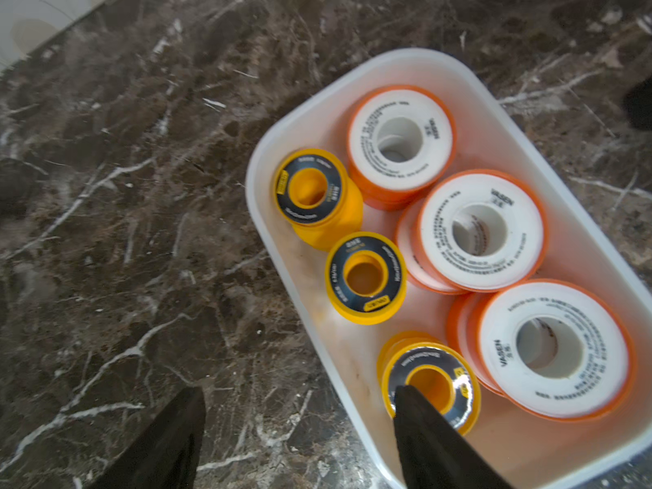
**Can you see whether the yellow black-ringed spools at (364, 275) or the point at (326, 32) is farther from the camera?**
point at (326, 32)

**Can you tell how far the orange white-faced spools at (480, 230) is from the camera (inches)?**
7.7

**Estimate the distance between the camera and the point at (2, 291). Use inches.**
10.3

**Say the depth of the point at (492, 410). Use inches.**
7.6

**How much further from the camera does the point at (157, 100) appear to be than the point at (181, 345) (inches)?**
1.6

